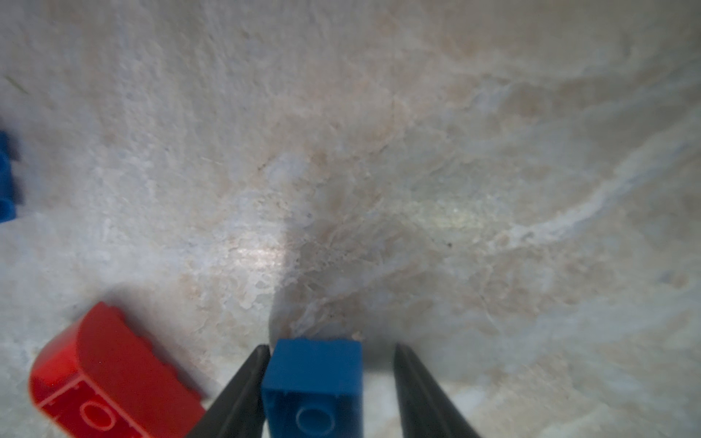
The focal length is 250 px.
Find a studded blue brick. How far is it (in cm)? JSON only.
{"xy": [312, 380], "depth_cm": 7.7}
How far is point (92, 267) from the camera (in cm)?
9.8
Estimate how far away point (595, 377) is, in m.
0.092
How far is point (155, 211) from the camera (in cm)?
8.8
